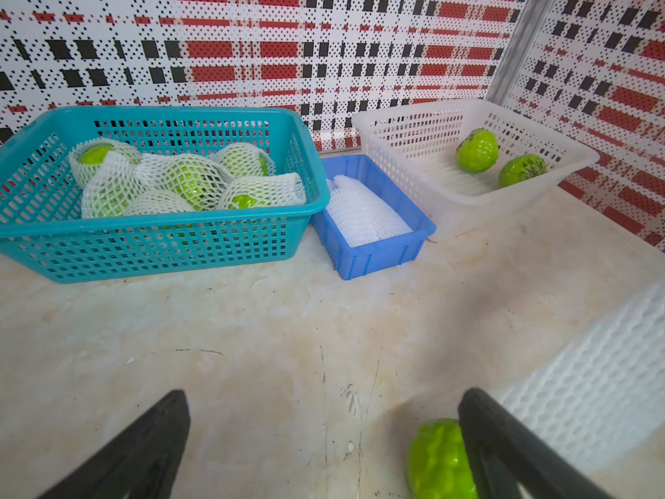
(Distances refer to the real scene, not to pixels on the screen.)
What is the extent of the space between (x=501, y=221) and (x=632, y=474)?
13.12 inches

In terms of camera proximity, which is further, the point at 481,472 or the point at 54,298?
the point at 54,298

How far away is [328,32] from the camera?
501mm

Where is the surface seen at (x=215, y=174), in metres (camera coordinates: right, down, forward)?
(-0.158, -0.096, 0.374)

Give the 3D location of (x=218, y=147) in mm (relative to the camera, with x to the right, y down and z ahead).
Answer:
(-188, -157, 454)

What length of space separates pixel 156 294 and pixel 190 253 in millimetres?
62

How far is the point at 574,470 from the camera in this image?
66 millimetres

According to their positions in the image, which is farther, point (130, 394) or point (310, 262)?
point (310, 262)

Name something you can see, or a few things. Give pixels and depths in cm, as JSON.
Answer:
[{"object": "fruit", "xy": [435, 458], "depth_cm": 20.2}]

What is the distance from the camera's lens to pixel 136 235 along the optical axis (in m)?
0.271

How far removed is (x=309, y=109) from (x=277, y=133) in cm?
15.8

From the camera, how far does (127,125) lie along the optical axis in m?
0.407

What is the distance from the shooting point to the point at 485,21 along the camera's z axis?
0.613 meters

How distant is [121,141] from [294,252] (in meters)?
0.317

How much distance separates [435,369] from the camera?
0.300 metres

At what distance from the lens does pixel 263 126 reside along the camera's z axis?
457 millimetres

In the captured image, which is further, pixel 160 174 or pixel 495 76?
pixel 495 76

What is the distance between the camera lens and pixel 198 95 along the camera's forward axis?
0.476m
